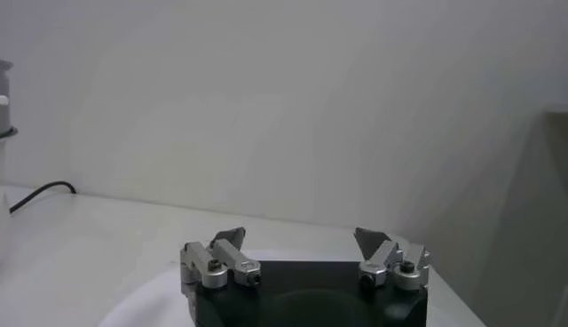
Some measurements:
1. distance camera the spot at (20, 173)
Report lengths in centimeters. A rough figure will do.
57
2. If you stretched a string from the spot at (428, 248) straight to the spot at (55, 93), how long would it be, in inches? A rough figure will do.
31
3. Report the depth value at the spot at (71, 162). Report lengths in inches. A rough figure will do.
22
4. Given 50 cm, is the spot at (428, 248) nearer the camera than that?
Nope.
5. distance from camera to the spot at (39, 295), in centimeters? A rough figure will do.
28
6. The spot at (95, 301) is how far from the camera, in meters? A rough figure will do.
0.28
